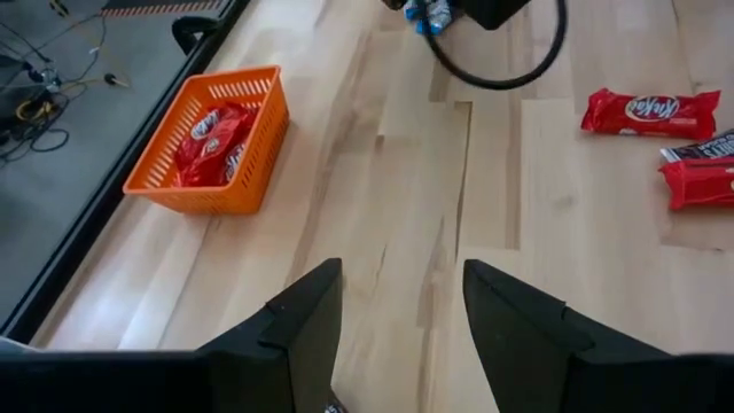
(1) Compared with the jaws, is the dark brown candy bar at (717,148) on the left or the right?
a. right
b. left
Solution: a.
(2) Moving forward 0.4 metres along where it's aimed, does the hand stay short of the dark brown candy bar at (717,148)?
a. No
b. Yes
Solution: a.
